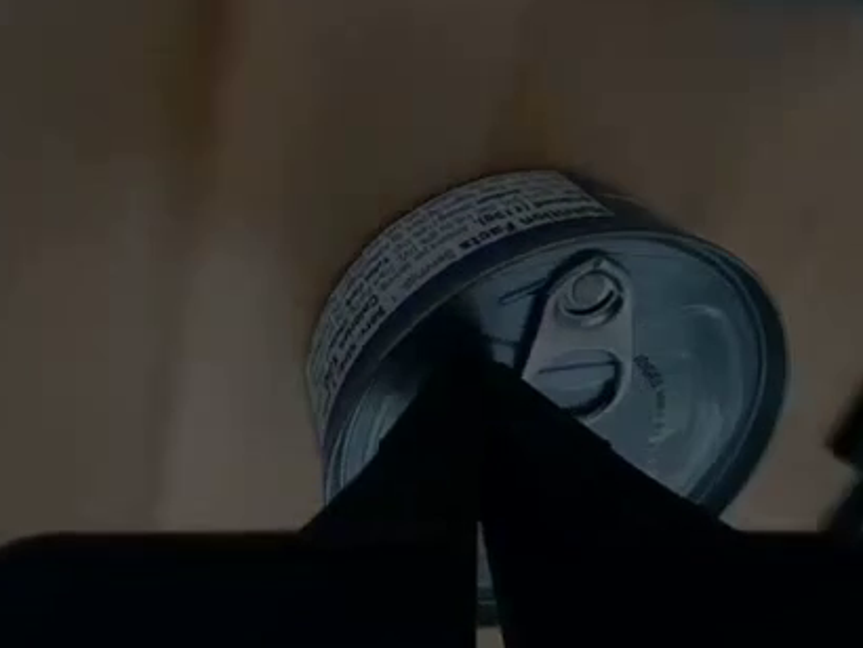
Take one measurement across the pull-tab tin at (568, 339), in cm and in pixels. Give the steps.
Real span ~ 8.1 cm
Edge pixels: (313, 331), (785, 346)
Apparent span = sqrt((785 - 313)**2 + (346 - 331)**2) = 472 px
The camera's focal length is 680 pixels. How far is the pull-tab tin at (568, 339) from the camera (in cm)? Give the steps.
Distance = focal length * real span / apparent span = 680 * 8.1 / 472 = 11.7 cm
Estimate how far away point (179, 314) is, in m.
0.111
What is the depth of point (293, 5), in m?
0.093
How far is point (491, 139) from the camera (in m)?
0.108
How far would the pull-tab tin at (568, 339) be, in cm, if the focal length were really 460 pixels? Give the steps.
Distance = focal length * real span / apparent span = 460 * 8.1 / 472 = 7.9 cm
